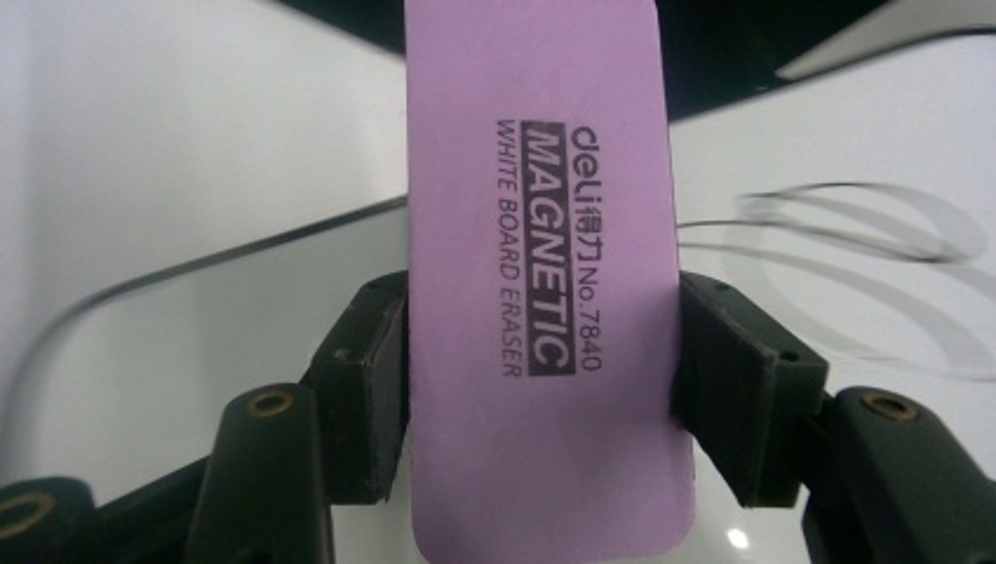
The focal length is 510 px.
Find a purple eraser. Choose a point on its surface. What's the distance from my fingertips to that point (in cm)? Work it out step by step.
Where the fingertips would meet: at (537, 321), depth ≈ 11.2 cm
Purple eraser: at (550, 475), depth ≈ 9.1 cm
Forward = object depth - fingertip depth = 9.1 - 11.2 = -2.1 cm
Right of the fingertips ≈ 0.1 cm
Down from the fingertips ≈ 2.6 cm
Straight-line distance = √(forward² + right² + down²) = √((-2.1)² + 0.1² + 2.6²) = 3.3 cm
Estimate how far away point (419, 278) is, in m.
0.089
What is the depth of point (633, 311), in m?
0.093
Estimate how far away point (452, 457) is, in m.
0.090
